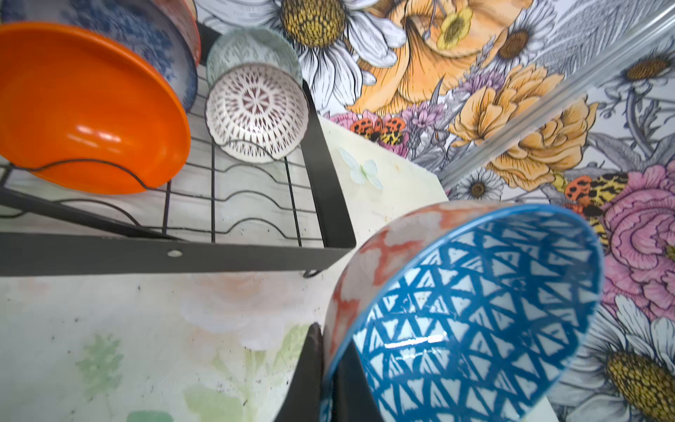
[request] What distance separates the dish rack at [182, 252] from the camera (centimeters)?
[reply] 15.5 centimeters
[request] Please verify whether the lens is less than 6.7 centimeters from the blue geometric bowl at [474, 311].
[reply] no
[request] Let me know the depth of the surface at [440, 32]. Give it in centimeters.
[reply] 42.6 centimeters
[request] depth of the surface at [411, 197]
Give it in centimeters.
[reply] 54.3 centimeters
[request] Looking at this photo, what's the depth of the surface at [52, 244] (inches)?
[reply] 4.7 inches
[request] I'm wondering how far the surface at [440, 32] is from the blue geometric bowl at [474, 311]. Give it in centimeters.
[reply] 47.5 centimeters
